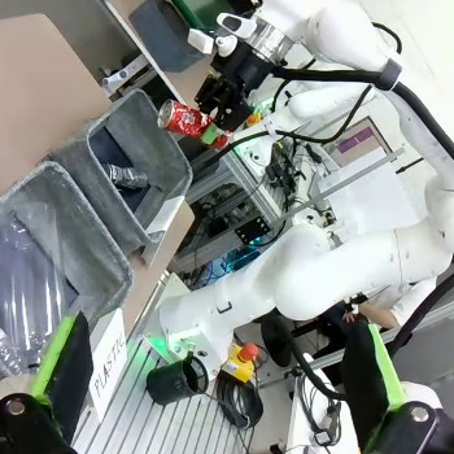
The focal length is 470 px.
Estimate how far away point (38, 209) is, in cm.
66.6
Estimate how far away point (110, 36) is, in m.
3.221
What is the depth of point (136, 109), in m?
0.954
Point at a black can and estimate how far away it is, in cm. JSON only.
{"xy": [182, 379], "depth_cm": 89.3}
